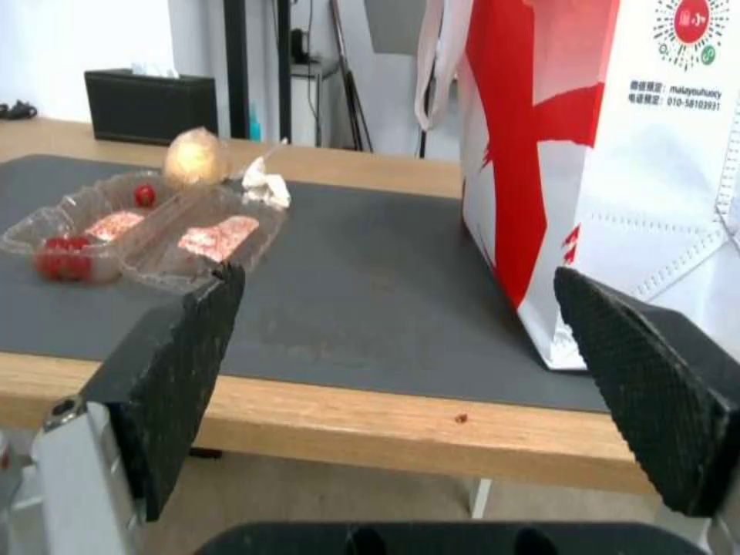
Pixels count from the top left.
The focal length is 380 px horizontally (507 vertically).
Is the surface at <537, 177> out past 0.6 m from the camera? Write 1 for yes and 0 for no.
0
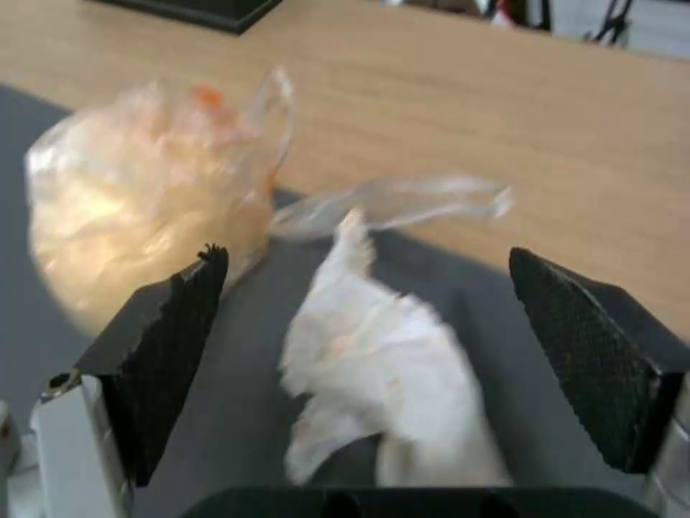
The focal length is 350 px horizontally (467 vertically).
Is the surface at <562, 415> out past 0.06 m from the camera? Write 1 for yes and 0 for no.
1
